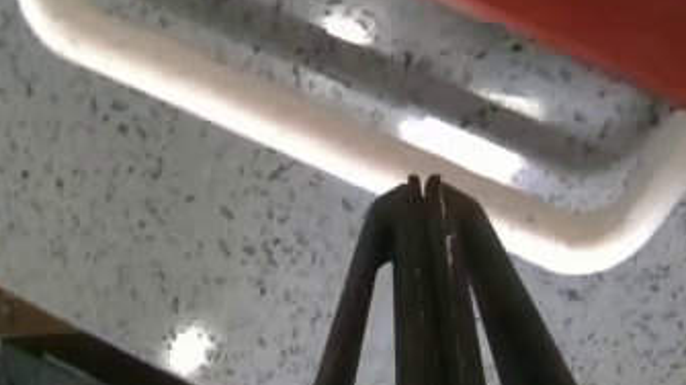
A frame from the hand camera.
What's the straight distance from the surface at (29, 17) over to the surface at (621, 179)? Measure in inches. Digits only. 5.7
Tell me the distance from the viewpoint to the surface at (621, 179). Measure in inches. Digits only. 6.6
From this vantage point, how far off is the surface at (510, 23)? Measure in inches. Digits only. 3.6
